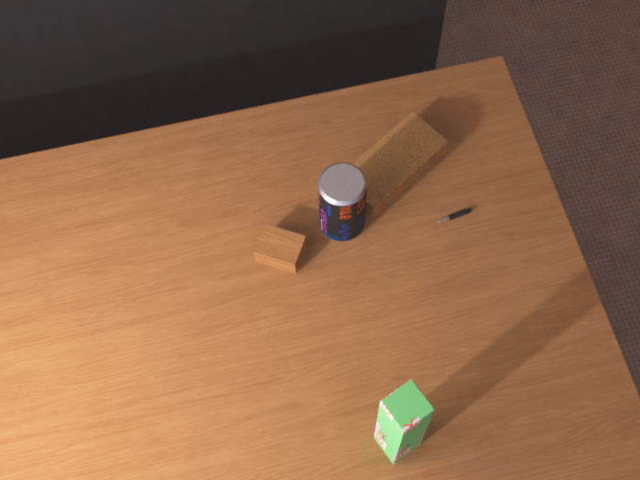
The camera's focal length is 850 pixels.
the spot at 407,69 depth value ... 1.82 m
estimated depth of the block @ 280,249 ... 1.19 m
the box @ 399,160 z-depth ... 1.25 m
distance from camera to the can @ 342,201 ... 1.12 m
